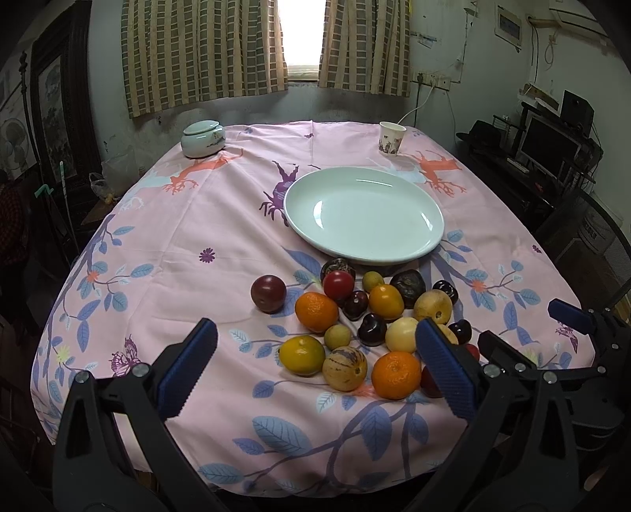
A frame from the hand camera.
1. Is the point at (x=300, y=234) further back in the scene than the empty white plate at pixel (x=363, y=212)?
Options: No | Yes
No
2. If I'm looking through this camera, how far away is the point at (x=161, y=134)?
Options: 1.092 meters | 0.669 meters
1.092 meters
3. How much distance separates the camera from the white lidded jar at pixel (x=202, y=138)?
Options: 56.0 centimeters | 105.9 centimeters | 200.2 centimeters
56.0 centimeters
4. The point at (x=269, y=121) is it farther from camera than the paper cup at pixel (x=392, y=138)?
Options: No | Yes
Yes
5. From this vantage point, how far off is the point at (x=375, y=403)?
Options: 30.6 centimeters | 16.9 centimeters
16.9 centimeters
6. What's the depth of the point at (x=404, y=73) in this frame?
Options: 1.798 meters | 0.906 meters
0.906 meters
